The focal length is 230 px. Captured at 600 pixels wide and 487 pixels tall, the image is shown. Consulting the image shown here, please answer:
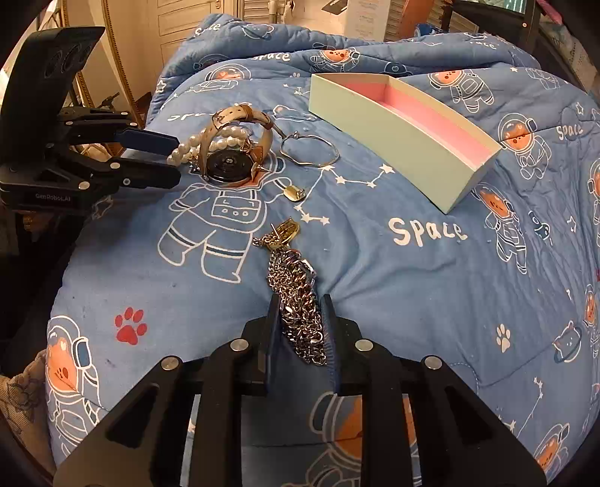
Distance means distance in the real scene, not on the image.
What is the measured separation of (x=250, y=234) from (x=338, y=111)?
0.165 m

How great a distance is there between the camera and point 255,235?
0.445ft

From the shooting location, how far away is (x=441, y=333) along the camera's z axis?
11.1cm

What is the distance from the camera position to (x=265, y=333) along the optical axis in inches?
3.40

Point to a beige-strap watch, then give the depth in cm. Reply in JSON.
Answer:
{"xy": [228, 160], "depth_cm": 16.6}

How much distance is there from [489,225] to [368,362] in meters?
0.190

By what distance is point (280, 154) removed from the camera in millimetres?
185

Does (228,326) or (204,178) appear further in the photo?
(204,178)

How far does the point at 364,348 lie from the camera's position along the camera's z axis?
0.253 feet

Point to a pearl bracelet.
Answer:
(194, 145)

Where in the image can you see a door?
(179,19)

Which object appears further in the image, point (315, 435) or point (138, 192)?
point (138, 192)

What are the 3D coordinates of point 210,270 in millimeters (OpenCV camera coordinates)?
(-48, 16, 118)

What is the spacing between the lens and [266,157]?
7.12 inches

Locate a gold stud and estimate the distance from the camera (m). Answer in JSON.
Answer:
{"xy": [294, 192], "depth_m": 0.160}

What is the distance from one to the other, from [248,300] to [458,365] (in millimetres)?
131

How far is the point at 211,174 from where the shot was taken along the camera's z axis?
0.161 meters

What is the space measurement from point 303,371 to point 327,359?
1.8 cm

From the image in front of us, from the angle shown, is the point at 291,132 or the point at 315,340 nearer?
the point at 315,340

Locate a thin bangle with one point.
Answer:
(309, 152)

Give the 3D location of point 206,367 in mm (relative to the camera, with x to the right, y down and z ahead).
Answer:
(-31, 42, 64)

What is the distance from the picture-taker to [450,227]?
0.155 m
